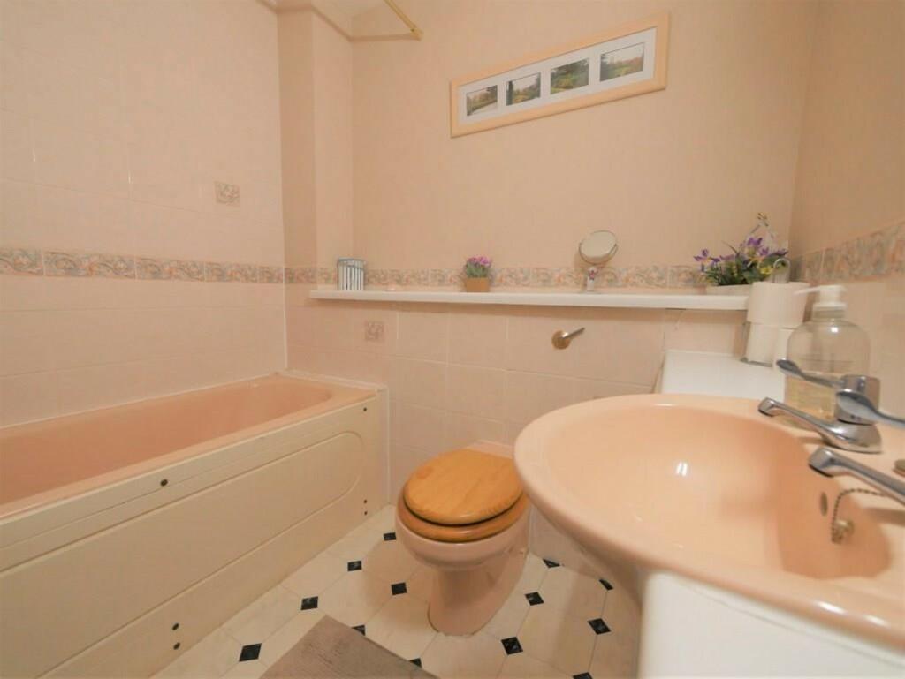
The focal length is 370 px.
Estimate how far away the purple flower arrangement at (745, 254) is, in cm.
108.4
